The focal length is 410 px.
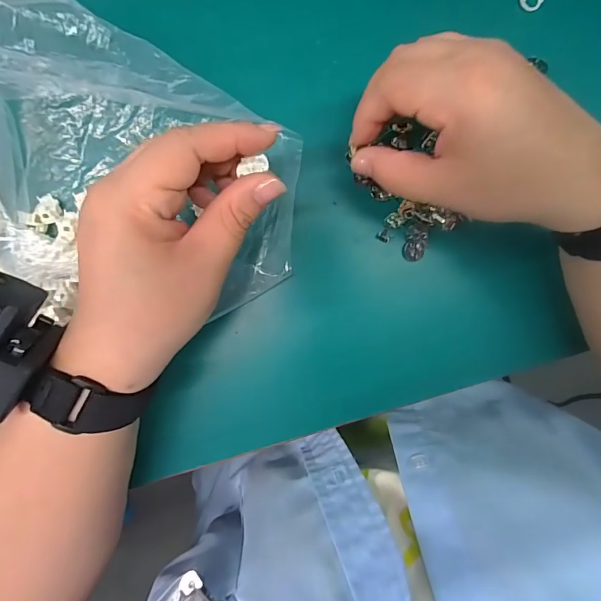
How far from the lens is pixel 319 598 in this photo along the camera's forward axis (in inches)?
7.49

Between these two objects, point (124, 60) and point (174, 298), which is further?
point (124, 60)

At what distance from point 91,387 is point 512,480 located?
214mm

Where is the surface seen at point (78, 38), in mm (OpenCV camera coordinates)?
(-105, -125, 201)

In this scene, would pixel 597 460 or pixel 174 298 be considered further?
pixel 597 460

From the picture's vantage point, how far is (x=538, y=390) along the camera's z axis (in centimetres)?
35.8

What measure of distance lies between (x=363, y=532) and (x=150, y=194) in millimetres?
190

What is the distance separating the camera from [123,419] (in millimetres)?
204

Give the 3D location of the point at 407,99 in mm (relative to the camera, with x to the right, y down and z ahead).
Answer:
(48, -89, 174)

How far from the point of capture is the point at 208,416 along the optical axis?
32.2 centimetres

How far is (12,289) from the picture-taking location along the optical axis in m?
0.183

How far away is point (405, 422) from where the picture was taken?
0.276 metres

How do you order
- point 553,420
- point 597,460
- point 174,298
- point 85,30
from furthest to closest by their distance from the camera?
point 553,420 > point 597,460 > point 85,30 > point 174,298

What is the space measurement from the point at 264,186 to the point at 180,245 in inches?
1.77

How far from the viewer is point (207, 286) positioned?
184 millimetres

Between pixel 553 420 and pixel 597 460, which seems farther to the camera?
pixel 553 420

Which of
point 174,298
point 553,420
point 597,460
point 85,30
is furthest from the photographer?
point 553,420

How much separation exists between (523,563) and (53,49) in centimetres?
32.0

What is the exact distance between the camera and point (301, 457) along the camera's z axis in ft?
0.931

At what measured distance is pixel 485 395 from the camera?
0.326 meters

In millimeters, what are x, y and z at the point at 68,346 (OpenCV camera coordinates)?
(-103, 21, 192)

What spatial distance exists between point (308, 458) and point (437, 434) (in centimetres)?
8.7

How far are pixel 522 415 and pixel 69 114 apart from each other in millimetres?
358
